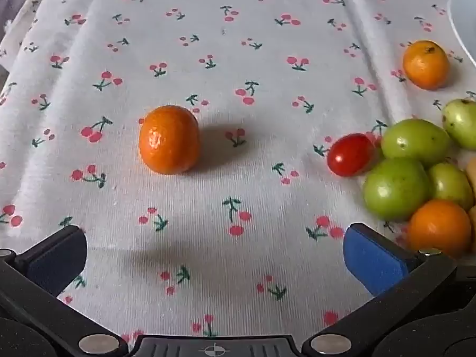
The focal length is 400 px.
Question: Find the depth of the tangerine at 426,61.
Answer: 21.7cm.

Question: How much is the distance from the tangerine at 426,61 to the cherry-print cloth at 278,33?
Answer: roughly 10.0cm

Question: need width of the small orange at 169,138
Answer: It measures about 2.8cm.

Question: closer one? the cherry-print cloth at 278,33 / the small orange at 169,138
Answer: The small orange sits closer.

